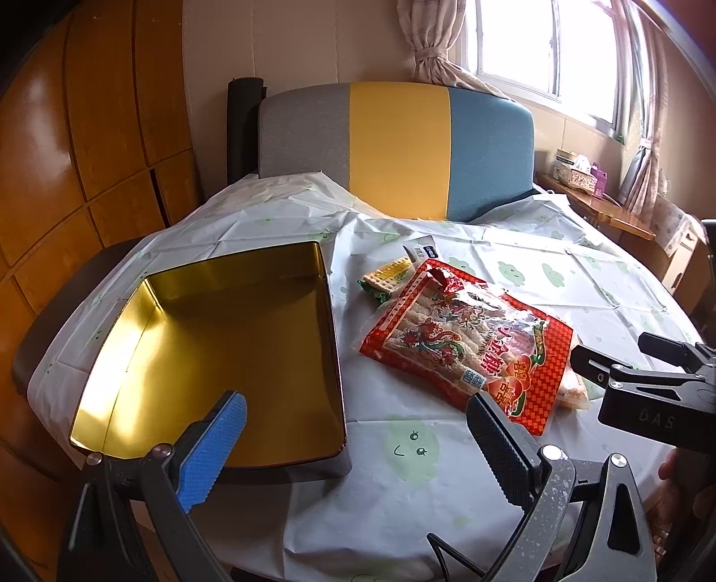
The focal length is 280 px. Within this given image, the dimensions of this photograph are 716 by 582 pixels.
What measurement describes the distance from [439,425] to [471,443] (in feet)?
0.110

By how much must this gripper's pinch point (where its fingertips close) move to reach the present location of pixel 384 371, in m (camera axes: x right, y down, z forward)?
(0.027, 0.021, 0.125)

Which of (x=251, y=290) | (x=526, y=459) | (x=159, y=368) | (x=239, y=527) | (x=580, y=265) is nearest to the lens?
(x=526, y=459)

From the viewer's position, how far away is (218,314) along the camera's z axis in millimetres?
322

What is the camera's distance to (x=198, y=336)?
0.970 ft

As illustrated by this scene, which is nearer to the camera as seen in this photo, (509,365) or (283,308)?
(509,365)

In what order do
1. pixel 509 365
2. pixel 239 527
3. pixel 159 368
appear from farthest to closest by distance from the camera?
pixel 159 368, pixel 509 365, pixel 239 527

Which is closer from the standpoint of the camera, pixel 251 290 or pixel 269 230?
pixel 251 290

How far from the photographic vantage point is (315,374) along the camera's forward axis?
253mm

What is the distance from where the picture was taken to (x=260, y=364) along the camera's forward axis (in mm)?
265

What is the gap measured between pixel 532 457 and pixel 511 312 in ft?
0.759

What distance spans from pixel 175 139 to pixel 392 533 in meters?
1.575

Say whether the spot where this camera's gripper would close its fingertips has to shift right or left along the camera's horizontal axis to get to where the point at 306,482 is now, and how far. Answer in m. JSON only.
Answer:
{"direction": "left", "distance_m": 0.037}

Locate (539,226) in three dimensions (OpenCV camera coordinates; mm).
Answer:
(616, -287, 737)

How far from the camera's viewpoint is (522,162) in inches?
32.27

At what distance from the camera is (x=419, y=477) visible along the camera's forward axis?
0.582 feet

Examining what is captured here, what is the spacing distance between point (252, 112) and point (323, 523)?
4.314ft

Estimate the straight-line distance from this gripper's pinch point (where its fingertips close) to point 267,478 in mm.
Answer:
106

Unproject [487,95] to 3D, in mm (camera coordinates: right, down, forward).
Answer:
(512, -849, 727)

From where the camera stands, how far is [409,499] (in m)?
0.165

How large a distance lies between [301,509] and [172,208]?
54.26 inches

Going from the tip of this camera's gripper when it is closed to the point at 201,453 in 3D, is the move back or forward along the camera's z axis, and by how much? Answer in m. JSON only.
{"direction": "back", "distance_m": 0.060}

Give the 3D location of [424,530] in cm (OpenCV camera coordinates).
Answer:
(4.9, 15.5, 14.6)

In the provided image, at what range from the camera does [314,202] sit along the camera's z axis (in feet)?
1.969

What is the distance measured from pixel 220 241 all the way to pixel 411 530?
0.539 metres

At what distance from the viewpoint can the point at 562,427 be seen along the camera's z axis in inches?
7.59

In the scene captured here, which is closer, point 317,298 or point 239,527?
point 239,527
